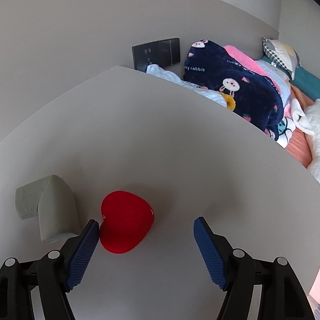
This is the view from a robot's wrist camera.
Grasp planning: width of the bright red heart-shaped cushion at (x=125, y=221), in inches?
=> 1.5 in
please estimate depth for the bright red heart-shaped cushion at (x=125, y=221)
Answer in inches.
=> 4.5 in
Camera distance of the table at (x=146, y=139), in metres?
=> 0.182 m
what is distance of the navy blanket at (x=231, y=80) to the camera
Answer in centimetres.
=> 29.9 cm
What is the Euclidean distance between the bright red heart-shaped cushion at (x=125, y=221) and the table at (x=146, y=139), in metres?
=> 0.102 m
